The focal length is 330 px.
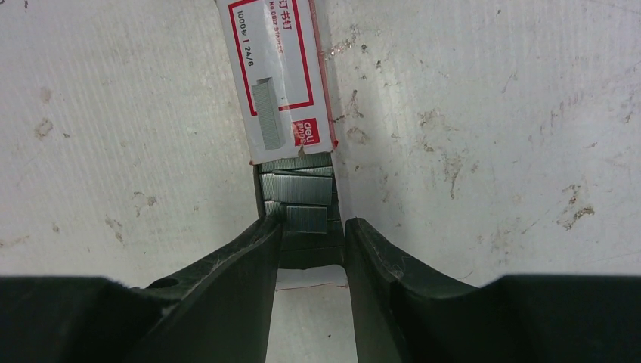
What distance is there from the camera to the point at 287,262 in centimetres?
14.9

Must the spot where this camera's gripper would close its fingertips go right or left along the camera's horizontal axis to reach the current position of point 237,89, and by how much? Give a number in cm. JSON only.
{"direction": "left", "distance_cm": 3.0}

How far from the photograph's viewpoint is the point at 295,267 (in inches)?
5.85

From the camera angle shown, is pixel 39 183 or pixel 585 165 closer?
pixel 585 165

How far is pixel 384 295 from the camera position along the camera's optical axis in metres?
0.07

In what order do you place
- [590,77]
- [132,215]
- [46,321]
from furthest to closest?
[132,215]
[590,77]
[46,321]

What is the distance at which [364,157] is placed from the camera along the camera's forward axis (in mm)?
152

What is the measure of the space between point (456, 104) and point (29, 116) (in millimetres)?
204

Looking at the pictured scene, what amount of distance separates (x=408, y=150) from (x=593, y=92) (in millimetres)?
81

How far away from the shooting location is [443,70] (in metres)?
0.14

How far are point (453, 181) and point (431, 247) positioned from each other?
0.110 feet

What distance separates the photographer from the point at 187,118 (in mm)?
154

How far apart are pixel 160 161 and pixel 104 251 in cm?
6.0

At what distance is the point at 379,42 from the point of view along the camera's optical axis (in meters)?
0.14

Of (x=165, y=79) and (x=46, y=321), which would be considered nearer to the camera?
(x=46, y=321)

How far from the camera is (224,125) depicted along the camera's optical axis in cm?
15.3

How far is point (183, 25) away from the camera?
5.72 inches

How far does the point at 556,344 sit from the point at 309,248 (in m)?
0.12

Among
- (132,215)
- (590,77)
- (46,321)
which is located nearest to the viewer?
(46,321)

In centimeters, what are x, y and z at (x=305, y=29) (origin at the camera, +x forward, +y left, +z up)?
(12.7, 0.5, 5.9)

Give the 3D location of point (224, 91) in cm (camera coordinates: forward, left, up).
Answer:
(15.0, 4.3, 4.1)

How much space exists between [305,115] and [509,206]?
0.340ft

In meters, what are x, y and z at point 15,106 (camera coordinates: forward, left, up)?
(0.159, 0.148, 0.037)

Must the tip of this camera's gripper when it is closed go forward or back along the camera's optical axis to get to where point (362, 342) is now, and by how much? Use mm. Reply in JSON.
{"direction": "back", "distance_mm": 48}

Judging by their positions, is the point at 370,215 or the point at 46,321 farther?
the point at 370,215

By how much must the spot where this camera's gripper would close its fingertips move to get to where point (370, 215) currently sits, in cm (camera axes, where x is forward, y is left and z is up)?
(0.8, -2.8, 0.2)

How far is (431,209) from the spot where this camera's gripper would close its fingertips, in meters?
0.06
